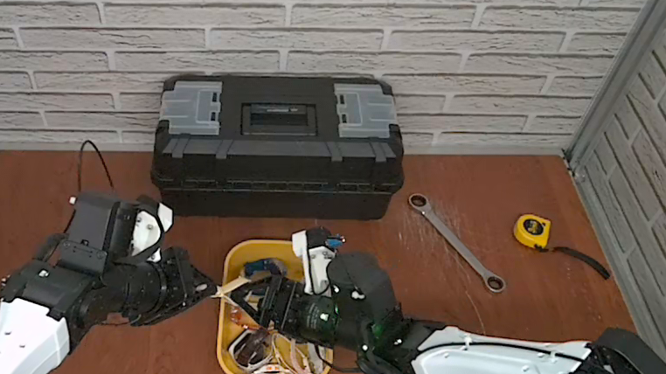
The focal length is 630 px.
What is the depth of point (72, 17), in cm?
104.7
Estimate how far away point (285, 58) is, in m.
1.12
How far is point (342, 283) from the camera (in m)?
0.69
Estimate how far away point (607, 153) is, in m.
1.18
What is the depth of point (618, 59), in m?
1.10
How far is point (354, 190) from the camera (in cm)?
103.8
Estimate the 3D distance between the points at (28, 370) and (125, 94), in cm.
74.8
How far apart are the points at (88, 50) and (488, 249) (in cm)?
77.6
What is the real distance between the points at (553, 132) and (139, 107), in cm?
81.2
